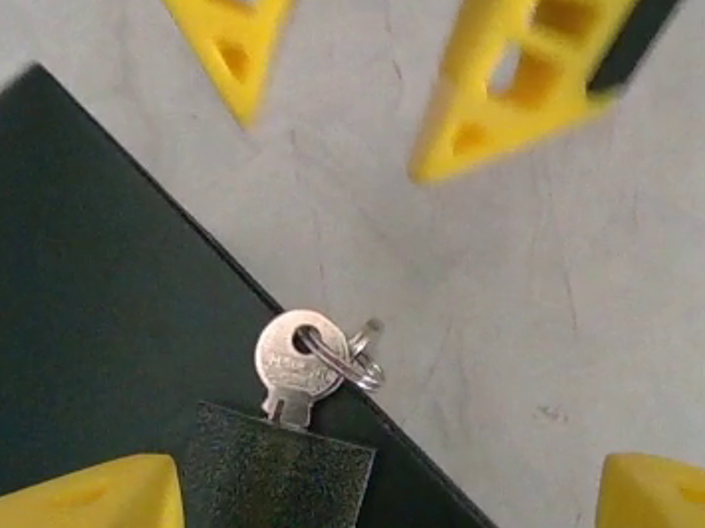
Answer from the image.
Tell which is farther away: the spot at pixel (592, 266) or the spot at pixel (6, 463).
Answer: Between the spot at pixel (592, 266) and the spot at pixel (6, 463), the greater distance from the camera belongs to the spot at pixel (592, 266).
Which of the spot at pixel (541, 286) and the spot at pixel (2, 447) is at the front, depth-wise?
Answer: Comparing the spot at pixel (541, 286) with the spot at pixel (2, 447), the nearer to the camera is the spot at pixel (2, 447).
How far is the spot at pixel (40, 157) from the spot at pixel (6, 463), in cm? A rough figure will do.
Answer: The spot at pixel (6, 463) lies at a distance from the spot at pixel (40, 157) of about 6 cm.
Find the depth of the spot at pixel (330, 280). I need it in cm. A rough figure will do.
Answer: The spot at pixel (330, 280) is at a depth of 33 cm.
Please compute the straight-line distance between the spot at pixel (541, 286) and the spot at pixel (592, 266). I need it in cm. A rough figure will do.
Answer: As the crow flies, the spot at pixel (541, 286) to the spot at pixel (592, 266) is 2 cm.
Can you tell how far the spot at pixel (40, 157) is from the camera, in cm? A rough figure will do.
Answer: The camera sees the spot at pixel (40, 157) at a depth of 16 cm.
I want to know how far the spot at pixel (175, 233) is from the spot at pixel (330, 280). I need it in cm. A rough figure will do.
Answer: The distance separating the spot at pixel (175, 233) and the spot at pixel (330, 280) is roughly 18 cm.
